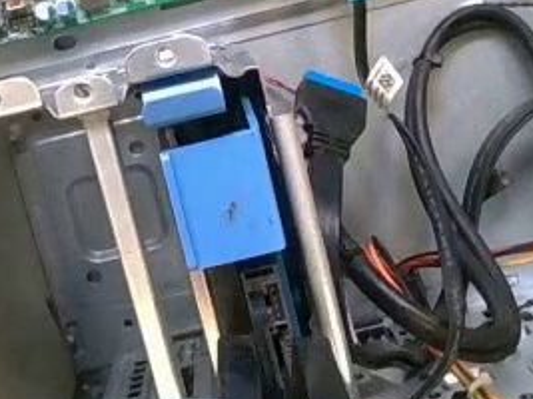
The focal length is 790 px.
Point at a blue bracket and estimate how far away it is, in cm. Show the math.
Position in the image: (220, 186)
Edges: (209, 139), (239, 259)
Size in pixels = √((239 − 209)² + (259 − 139)²) = 124 px
True size ≈ 2.6 cm
Depth = focal length × true size / size in pixels = 790 × 2.6 / 124 = 16.6 cm
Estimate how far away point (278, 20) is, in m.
0.310
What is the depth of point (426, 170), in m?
0.283
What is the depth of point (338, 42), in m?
0.313
